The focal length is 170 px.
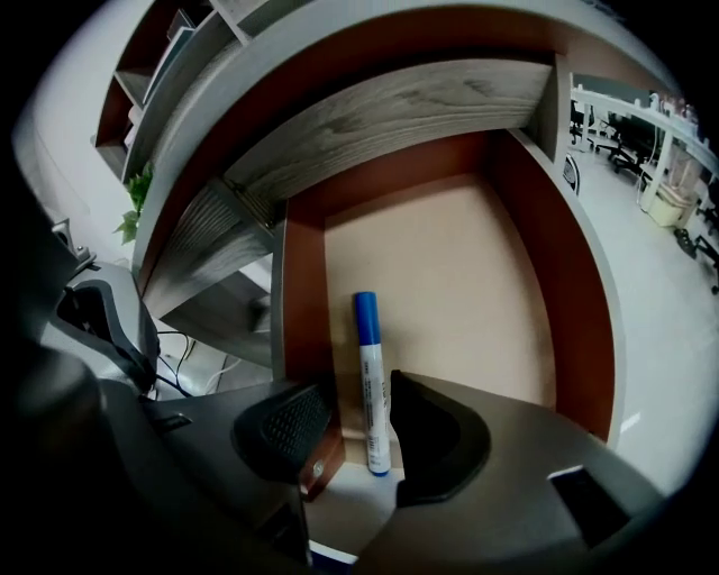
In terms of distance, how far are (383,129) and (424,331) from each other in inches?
5.25

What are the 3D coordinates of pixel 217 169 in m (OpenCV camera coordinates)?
(-0.089, -0.074, 0.075)

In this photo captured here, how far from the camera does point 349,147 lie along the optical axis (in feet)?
0.286

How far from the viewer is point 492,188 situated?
0.379 feet

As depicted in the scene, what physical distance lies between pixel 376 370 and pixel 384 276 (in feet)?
0.236

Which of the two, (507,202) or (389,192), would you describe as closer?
(507,202)

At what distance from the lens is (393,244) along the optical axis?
0.464 feet

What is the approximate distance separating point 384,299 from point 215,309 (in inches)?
29.34

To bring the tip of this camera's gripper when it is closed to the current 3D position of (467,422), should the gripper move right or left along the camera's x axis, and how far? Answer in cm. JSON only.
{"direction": "right", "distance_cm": 4.2}

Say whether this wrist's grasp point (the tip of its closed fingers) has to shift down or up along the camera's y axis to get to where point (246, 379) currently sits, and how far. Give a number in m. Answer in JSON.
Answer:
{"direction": "down", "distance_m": 0.362}

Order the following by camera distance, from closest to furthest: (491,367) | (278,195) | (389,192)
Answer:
(491,367) → (278,195) → (389,192)

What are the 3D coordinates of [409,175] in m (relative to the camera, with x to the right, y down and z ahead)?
(0.045, -0.099, 0.133)

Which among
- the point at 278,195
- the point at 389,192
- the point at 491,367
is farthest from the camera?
the point at 389,192

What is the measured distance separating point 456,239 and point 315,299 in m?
0.123

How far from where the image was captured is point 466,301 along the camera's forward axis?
10.9 cm

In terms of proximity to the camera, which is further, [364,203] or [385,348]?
[364,203]

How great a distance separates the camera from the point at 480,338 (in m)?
0.100

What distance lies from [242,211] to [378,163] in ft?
0.362

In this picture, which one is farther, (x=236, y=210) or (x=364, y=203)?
(x=364, y=203)

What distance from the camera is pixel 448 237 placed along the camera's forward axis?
124 mm

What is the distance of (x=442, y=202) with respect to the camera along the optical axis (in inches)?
5.20

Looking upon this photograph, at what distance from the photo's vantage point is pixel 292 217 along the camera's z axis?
0.125 m

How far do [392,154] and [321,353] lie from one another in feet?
0.542

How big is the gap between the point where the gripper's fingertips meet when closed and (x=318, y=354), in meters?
0.028

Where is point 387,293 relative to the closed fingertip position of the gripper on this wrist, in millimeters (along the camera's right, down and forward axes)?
(29, -47, 28)

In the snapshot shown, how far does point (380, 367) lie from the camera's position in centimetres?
11.3

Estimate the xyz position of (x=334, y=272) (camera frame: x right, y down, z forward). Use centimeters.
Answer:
(-2.3, -1.3, 15.8)
